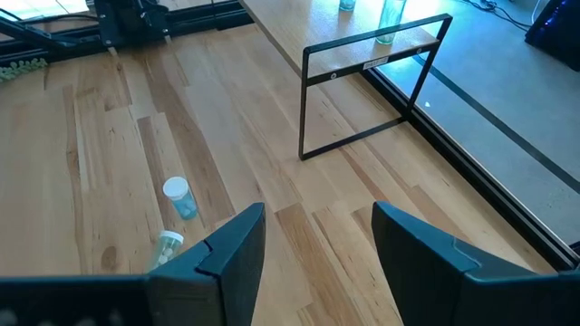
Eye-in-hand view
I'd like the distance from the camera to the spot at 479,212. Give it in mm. approx. 398 millimeters
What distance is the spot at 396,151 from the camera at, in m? approx. 0.456 meters
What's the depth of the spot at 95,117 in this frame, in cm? approx. 47.2 centimeters
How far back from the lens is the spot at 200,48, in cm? approx. 59.9 centimeters
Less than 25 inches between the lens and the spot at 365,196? yes
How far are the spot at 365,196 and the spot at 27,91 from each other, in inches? approx. 23.3 inches
